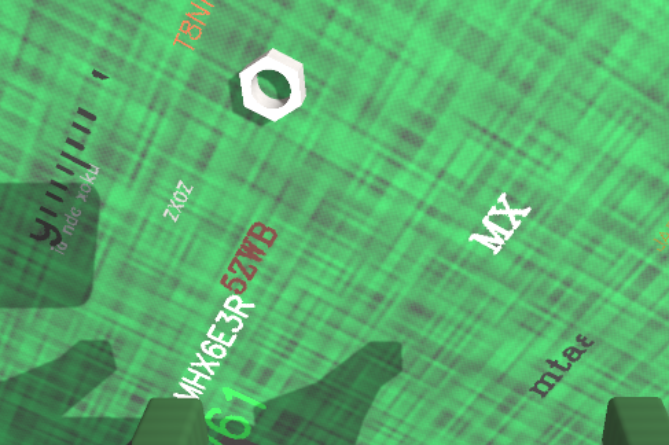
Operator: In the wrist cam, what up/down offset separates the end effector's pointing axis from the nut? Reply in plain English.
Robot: Approximately 33 millimeters up.
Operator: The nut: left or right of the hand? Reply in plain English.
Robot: That's left.
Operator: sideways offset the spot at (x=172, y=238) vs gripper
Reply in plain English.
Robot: 60 millimeters to the left, approximately.
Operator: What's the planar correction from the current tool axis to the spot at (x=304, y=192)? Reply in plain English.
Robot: You'd go 25 millimeters to the left and 8 millimeters up.
